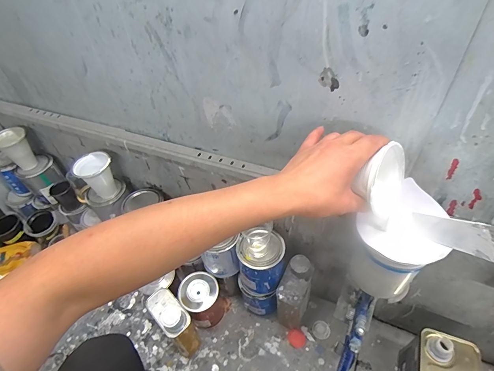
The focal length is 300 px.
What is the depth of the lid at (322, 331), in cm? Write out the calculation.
Edges: (321, 320), (321, 340)
Real span ~ 5.3 cm
Span in pixels = 340 - 320 = 20 px
Distance from the camera = focal length * real span / span in pixels = 300 * 5.3 / 20 = 79.5 cm
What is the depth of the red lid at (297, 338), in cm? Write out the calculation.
Edges: (296, 328), (296, 348)
Real span ~ 5.2 cm
Span in pixels = 348 - 328 = 20 px
Distance from the camera = focal length * real span / span in pixels = 300 * 5.2 / 20 = 78.0 cm
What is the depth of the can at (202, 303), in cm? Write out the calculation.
Edges: (186, 276), (219, 321)
Real span ~ 14.8 cm
Span in pixels = sqrt((219 - 186)**2 + (321 - 276)**2) = 56 px
Distance from the camera = focal length * real span / span in pixels = 300 * 14.8 / 56 = 79.3 cm
